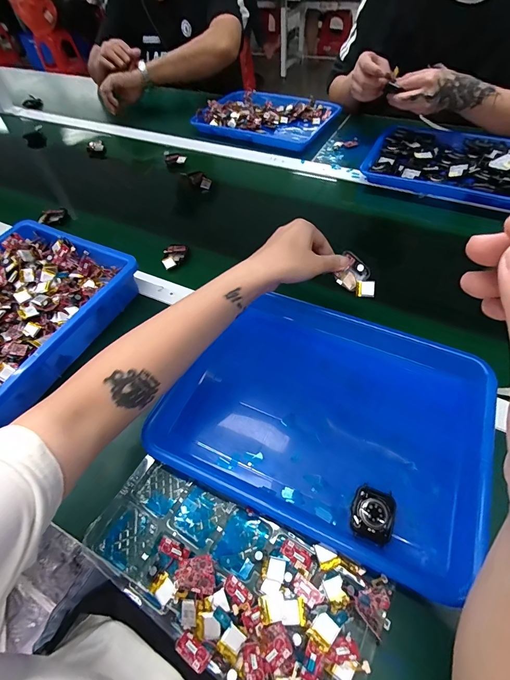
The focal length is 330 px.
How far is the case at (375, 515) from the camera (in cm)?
30.0
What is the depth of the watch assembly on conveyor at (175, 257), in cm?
55.2
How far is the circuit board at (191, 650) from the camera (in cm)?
25.7
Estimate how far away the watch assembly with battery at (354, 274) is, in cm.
38.6
